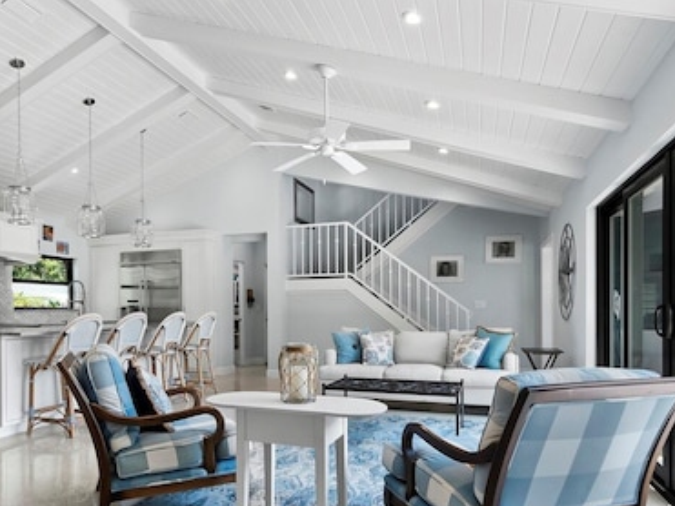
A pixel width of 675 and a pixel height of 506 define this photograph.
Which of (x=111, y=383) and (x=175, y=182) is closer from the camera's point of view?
(x=111, y=383)

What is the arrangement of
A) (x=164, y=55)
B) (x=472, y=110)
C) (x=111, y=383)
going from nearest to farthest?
(x=111, y=383)
(x=472, y=110)
(x=164, y=55)

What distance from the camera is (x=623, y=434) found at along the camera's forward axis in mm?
2071

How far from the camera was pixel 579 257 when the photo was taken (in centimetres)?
579

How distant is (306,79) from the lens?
555 centimetres

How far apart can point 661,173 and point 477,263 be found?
5511 millimetres

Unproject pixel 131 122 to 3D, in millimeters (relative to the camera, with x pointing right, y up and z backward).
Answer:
(-2788, 1732, -7647)

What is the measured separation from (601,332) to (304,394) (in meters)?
3.68

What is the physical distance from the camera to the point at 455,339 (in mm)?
6867

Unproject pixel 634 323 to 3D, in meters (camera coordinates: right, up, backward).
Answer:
(2.25, -0.55, -4.45)

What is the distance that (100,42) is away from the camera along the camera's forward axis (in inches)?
228

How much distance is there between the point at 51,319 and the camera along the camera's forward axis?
903 cm

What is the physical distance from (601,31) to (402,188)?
18.0 ft

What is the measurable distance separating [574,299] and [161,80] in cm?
548

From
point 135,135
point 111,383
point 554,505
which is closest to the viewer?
point 554,505

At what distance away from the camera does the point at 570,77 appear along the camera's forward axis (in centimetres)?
393

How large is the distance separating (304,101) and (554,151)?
259 centimetres

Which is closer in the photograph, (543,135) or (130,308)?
(543,135)

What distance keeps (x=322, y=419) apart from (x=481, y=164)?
530cm

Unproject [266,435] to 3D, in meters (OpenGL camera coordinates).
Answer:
(-0.34, -0.86, -2.58)

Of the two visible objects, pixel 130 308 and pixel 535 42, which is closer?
pixel 535 42

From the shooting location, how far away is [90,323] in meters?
4.97

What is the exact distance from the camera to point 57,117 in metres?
6.99
